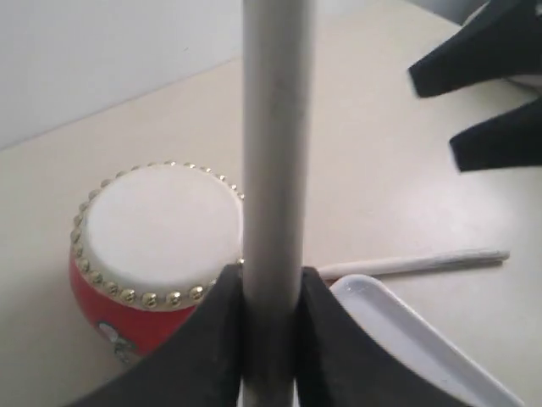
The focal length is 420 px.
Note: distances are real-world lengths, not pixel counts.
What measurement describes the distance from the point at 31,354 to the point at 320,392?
0.323m

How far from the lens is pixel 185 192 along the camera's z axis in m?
0.300

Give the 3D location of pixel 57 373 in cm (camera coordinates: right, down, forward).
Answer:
(-15.6, 13.9, 30.9)

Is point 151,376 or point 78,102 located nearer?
point 151,376

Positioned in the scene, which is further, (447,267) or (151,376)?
(447,267)

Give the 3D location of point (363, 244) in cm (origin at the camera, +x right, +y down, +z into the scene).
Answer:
(9.6, 6.1, 42.3)

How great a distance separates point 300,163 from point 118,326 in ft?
0.753

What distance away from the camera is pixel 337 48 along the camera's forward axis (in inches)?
27.17

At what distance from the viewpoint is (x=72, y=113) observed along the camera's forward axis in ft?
1.612

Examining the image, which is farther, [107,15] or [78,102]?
[78,102]

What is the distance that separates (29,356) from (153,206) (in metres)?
0.154

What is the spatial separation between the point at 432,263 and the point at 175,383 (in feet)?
1.305

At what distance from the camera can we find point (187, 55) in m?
0.560

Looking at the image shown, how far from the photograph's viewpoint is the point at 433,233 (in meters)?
0.446

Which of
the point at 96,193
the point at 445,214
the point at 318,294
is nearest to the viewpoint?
the point at 318,294

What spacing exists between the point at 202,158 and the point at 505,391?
356mm

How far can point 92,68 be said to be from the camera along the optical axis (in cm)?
47.2

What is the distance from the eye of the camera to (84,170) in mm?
445

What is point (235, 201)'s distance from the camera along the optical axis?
0.992ft

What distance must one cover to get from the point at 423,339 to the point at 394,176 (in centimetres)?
19.8

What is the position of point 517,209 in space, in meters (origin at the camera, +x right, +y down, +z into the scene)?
(0.286, 0.029, 0.487)

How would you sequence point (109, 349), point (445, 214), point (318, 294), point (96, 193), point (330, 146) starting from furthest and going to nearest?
point (330, 146) > point (445, 214) > point (109, 349) > point (96, 193) > point (318, 294)

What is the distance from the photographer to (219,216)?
28.9 centimetres
